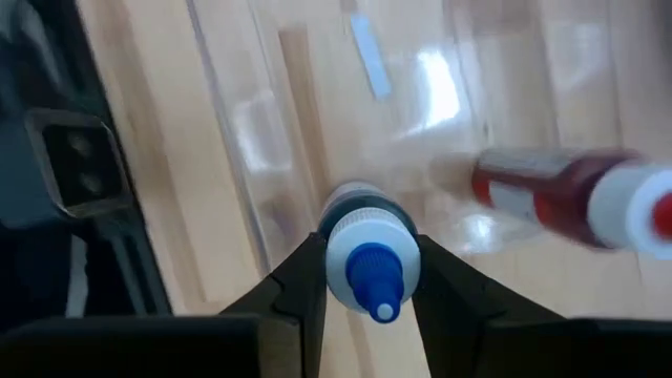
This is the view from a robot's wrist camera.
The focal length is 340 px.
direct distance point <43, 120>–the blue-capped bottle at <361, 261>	14.5 cm
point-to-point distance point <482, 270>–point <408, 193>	6.4 cm
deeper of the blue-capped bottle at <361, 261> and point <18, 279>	Point <18, 279>
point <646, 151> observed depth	19.1 cm
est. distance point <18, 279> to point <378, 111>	22.3 cm
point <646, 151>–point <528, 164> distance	10.7 cm
